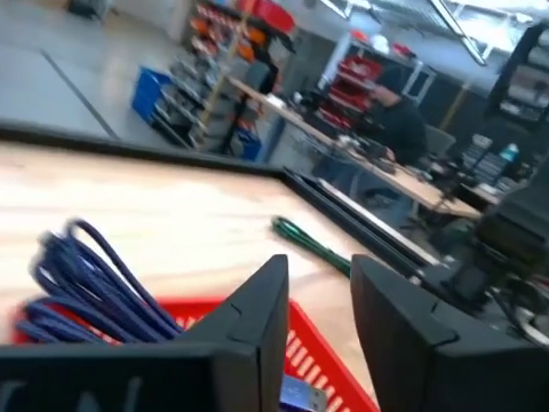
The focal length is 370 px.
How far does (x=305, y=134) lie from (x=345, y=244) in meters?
1.802

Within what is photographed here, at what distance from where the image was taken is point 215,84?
9.340 ft

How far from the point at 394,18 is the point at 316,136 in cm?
343.4

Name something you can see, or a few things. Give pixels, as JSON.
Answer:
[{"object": "cable", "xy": [93, 287]}]

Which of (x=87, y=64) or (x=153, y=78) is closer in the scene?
(x=153, y=78)

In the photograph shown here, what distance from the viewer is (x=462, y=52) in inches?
161.53

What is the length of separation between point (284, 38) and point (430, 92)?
2.313 metres

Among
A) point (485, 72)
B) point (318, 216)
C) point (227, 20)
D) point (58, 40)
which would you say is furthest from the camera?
point (58, 40)

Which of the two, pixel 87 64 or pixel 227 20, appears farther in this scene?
pixel 87 64

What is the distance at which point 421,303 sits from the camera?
0.236ft

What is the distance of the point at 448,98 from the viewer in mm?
4183

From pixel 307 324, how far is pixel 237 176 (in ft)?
1.341

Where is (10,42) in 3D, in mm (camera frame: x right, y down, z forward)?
(-2642, -1635, 3802)

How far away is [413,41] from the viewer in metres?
4.470

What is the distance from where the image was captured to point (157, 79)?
3.524 metres

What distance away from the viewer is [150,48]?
521.1 cm

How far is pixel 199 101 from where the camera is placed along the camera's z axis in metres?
2.996

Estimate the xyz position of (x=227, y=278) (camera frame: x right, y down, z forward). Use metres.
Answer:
(-0.043, 0.066, 0.339)
